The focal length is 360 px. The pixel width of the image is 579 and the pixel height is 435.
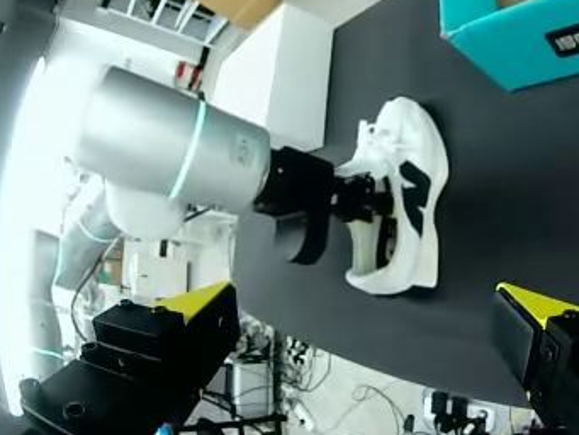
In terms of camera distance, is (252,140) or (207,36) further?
(207,36)

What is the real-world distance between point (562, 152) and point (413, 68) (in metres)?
0.30

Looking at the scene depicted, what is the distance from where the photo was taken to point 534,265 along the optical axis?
13.50 inches

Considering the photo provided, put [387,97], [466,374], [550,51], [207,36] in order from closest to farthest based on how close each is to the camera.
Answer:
[550,51] < [466,374] < [387,97] < [207,36]

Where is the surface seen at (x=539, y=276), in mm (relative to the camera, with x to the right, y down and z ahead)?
(278, 79, 336)

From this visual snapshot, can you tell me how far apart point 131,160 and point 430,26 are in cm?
51.3

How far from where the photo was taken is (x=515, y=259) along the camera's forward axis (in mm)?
365

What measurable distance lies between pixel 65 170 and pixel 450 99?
1.80 metres

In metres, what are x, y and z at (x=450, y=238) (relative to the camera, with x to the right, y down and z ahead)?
(0.214, 0.033, 0.449)

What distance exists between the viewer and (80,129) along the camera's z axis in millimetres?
262

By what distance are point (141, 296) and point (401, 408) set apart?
3.15 m

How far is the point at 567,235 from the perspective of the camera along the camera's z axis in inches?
12.18

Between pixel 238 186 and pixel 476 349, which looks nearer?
pixel 238 186

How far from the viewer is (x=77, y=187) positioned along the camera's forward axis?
5.260 ft

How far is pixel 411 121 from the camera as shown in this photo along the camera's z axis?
1.526 ft

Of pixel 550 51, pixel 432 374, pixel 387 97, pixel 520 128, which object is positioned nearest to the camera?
pixel 550 51

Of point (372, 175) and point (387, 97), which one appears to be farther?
point (387, 97)

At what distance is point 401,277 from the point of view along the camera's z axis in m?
0.44

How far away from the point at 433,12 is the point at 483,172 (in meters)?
0.31

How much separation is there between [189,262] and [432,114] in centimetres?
395.4

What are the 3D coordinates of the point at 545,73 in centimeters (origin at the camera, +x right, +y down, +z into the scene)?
(29.7, -16.4, 31.8)

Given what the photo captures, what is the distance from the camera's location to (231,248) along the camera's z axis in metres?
3.09

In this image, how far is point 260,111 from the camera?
0.69 meters
